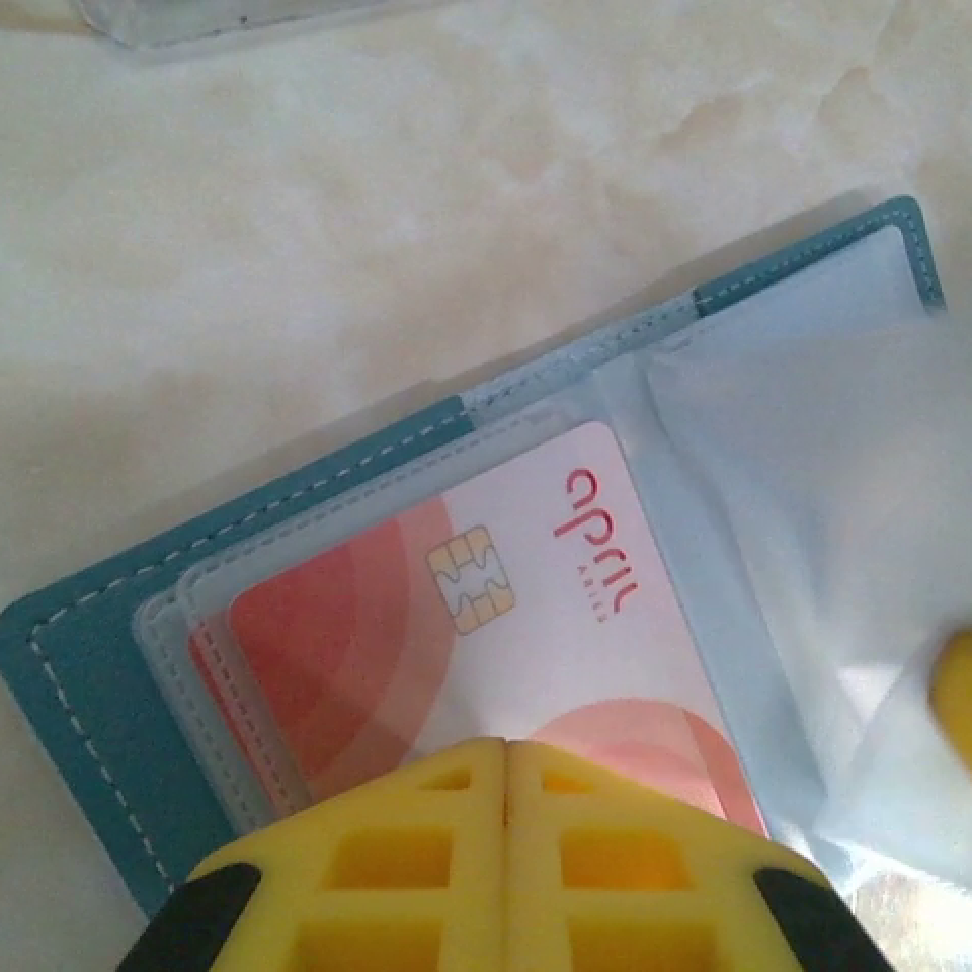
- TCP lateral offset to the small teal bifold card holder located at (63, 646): 4.6 cm to the left.
